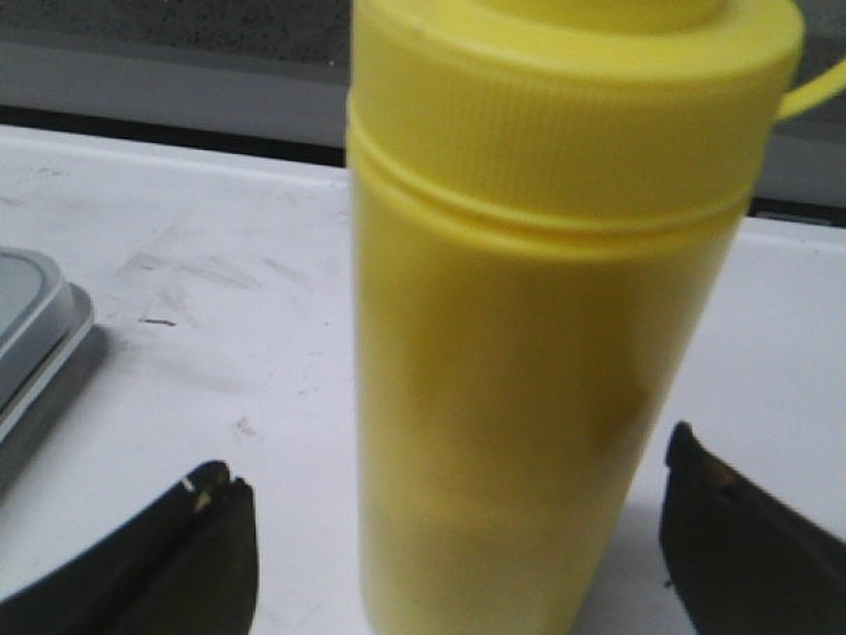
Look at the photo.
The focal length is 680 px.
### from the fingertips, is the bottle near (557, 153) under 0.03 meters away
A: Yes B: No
B

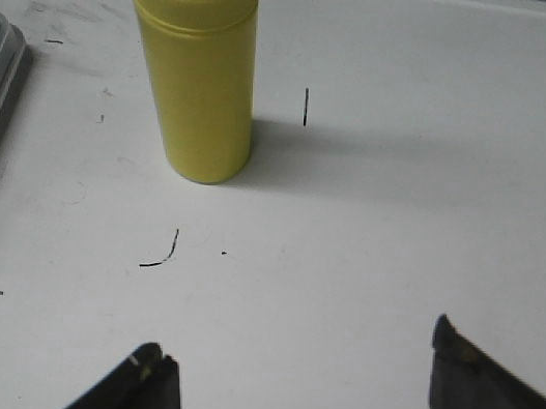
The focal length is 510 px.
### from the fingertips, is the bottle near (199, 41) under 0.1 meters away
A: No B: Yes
A

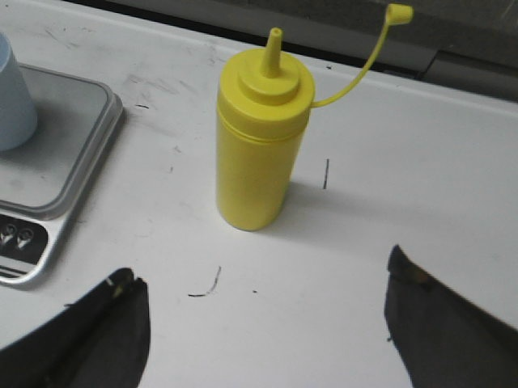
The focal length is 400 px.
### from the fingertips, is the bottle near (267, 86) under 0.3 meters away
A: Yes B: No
A

